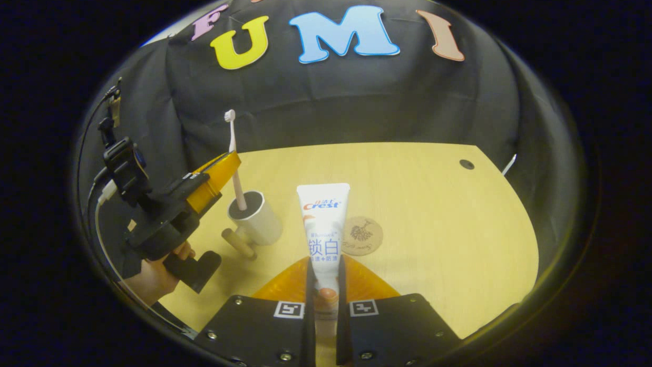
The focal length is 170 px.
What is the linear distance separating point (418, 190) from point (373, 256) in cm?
20.9

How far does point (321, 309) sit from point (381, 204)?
0.28m

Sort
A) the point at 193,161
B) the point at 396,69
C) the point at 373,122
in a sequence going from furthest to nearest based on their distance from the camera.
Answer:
1. the point at 193,161
2. the point at 373,122
3. the point at 396,69

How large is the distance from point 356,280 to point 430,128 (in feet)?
2.00

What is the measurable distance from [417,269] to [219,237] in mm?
412

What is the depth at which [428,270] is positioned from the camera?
0.682 ft

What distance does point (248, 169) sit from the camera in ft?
1.78

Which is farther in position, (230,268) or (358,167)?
(358,167)

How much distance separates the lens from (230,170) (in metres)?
0.19

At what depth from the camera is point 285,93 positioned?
53.3cm

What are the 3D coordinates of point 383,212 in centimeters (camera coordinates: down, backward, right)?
(6.7, -32.5, 11.8)

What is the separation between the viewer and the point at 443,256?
21.8 cm

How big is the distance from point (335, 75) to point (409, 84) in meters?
0.25

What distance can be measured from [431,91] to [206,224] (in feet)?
2.65

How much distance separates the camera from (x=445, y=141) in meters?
0.50

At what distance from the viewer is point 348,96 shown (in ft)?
1.65

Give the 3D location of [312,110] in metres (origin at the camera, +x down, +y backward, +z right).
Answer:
(-0.301, -0.563, -0.049)

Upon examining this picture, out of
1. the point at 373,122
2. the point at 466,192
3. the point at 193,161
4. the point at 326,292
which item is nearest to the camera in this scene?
the point at 326,292

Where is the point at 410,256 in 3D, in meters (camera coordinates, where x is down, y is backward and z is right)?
(0.139, -0.239, 0.144)

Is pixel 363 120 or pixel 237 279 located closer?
pixel 237 279

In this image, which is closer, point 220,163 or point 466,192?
point 220,163

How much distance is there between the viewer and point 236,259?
0.886 feet

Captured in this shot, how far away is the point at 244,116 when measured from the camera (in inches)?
24.25
